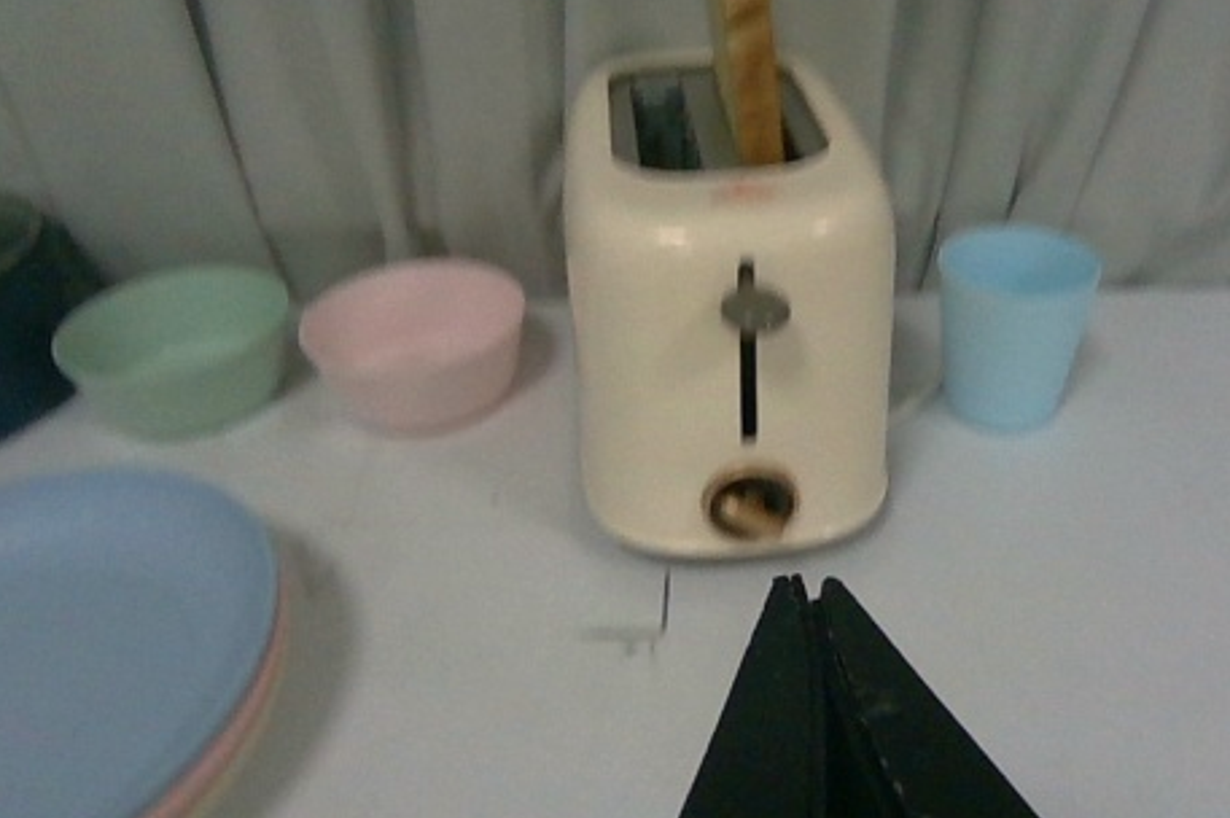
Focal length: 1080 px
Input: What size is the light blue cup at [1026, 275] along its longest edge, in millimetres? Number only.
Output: 104
